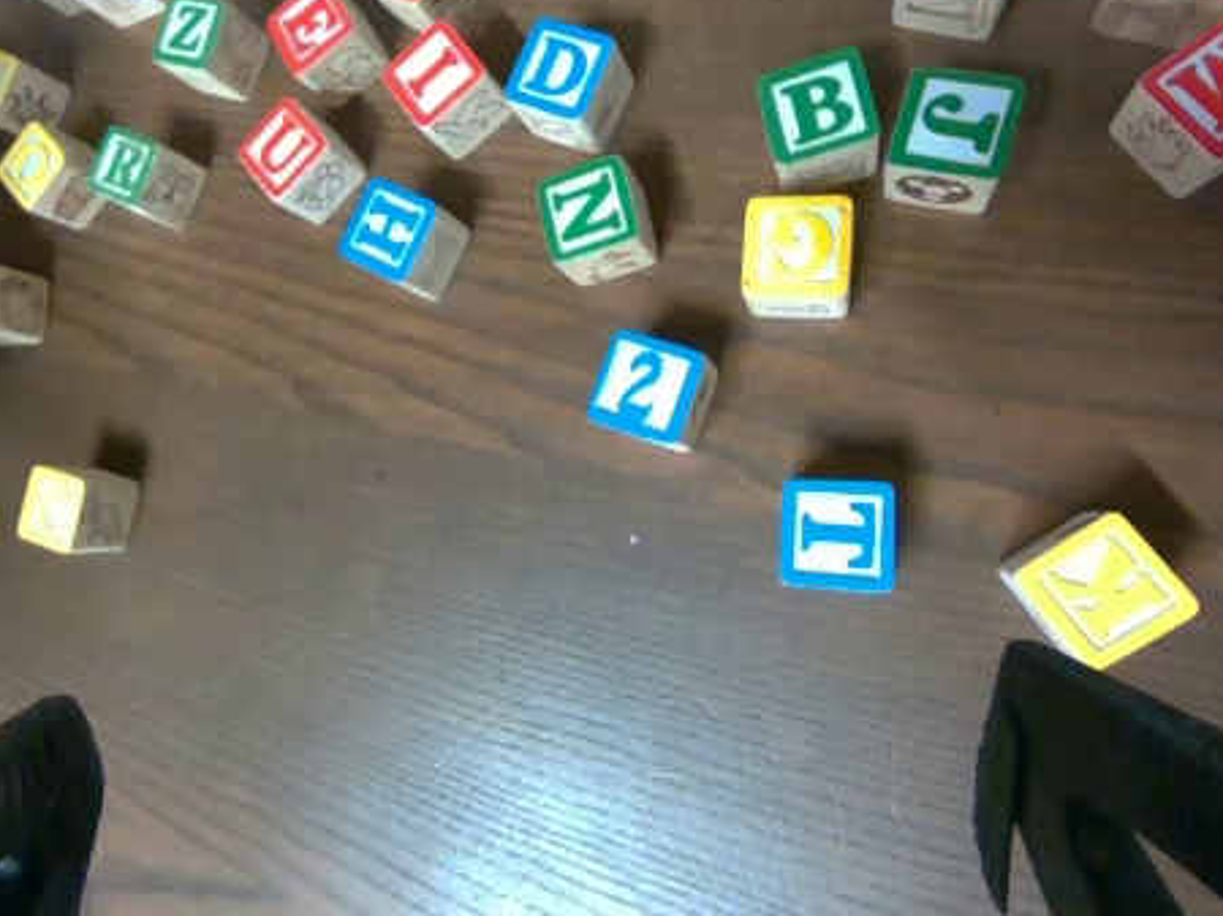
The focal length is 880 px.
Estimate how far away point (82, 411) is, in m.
0.39
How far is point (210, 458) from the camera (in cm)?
36.1
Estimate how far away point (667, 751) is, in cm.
28.4
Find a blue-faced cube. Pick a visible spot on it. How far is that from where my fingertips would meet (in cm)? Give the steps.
Where the fingertips would meet: pixel (511, 746), depth ≈ 9.5 cm
Blue-faced cube: pixel (841, 534), depth ≈ 24.4 cm
Forward = object depth - fingertip depth = 24.4 - 9.5 = 14.9 cm
Right of the fingertips ≈ 9.1 cm
Down from the fingertips ≈ -0.4 cm
Straight-line distance = sqrt(forward^2 + right^2 + down^2) = sqrt(14.9^2 + 9.1^2 + (-0.4)^2) = 17.5 cm
